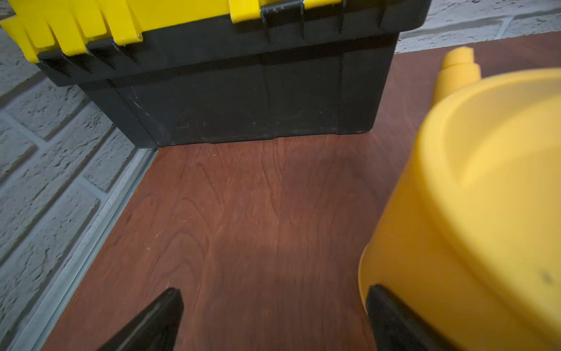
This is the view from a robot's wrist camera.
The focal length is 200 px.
**Question:** Depth estimate for the spot at x=69, y=276, please.
**Answer:** 208 mm or so.

**Question:** what depth is the spot at x=472, y=14 at
**Answer:** Somewhere near 312 mm.

**Question:** Please compute the straight-line distance between the spot at x=244, y=40 and the spot at x=103, y=176.
**Answer:** ~245 mm

